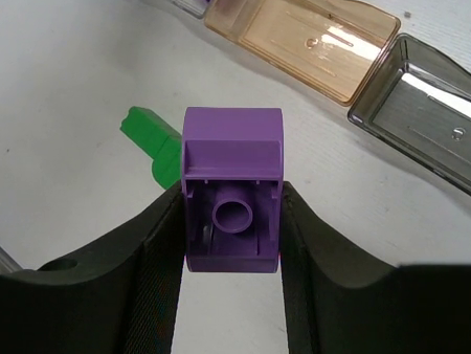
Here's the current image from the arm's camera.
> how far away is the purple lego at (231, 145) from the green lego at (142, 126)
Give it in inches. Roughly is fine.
Looks like 13 inches.
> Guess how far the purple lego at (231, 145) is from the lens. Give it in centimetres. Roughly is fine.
13 centimetres from the camera.
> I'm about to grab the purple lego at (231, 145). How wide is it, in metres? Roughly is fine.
Around 0.03 metres, I'd say.
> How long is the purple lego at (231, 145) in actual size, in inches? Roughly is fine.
Looks like 2 inches.
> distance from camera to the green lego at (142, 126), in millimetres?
The camera is 444 millimetres from the green lego at (142, 126).
